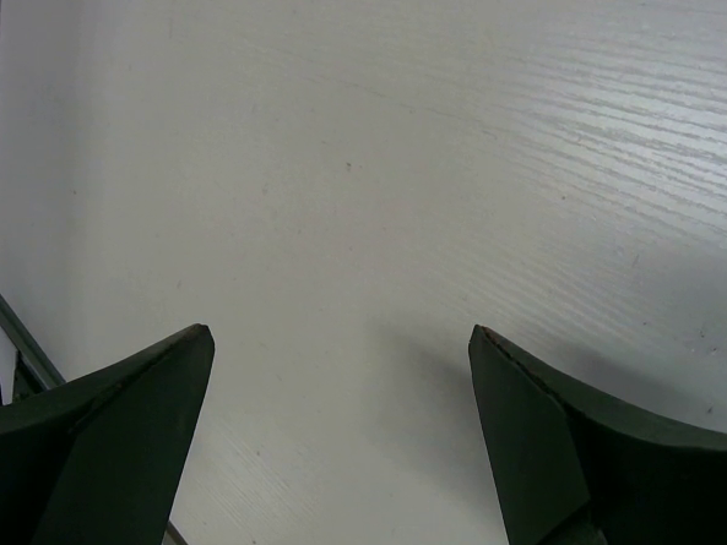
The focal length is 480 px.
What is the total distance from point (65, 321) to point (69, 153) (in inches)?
7.07

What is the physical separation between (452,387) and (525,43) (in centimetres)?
16.1

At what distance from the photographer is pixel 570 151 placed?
0.199m

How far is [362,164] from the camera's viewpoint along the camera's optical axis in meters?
0.264

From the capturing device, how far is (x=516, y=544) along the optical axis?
0.106 meters

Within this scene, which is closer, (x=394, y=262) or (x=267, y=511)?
(x=394, y=262)

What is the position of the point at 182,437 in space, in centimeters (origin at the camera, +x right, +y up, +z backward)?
(-4.8, -4.3, -12.4)

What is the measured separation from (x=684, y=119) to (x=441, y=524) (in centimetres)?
21.4

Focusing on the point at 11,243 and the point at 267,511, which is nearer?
the point at 267,511

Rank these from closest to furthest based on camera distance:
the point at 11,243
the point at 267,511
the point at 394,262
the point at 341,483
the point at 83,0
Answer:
the point at 394,262 → the point at 341,483 → the point at 267,511 → the point at 83,0 → the point at 11,243

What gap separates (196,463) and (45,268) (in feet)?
1.056

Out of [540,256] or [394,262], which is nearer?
[540,256]

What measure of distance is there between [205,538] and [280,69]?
0.358m

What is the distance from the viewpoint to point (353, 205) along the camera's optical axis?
26.9 centimetres

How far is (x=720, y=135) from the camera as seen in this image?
0.554ft

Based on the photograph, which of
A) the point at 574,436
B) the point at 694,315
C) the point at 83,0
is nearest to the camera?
the point at 574,436

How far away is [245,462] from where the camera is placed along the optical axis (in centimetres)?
34.1

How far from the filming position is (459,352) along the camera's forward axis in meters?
0.235

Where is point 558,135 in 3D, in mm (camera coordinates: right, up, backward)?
(81, 57, -201)

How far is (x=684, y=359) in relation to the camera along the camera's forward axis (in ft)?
0.585

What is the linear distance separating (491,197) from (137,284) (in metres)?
0.326

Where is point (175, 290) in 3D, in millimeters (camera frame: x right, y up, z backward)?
(-150, -15, -381)

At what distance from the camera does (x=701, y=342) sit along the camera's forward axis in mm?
175
